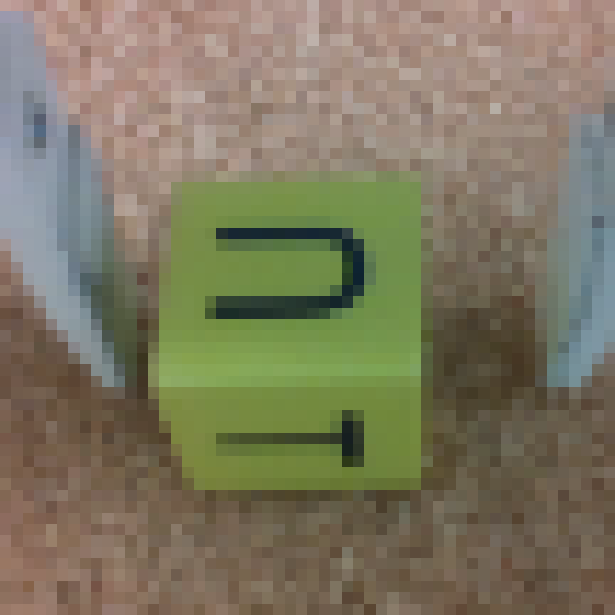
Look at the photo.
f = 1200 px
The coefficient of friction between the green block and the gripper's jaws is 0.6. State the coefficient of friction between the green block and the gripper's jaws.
The coefficient of friction between the block and the jaws is 0.6.
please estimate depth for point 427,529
18.0 cm.
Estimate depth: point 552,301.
18.8 cm.
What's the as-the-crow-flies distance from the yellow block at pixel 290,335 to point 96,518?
4.9 cm.
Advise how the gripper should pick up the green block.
Close the jaws on opposite sides.
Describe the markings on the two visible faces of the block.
The faces have dark markings that look like a sideways U and a sideways T.
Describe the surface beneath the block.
The block is on a speckled, tan-brown surface with a slightly pinkish tint.
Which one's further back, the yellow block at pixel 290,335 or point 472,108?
Point 472,108.
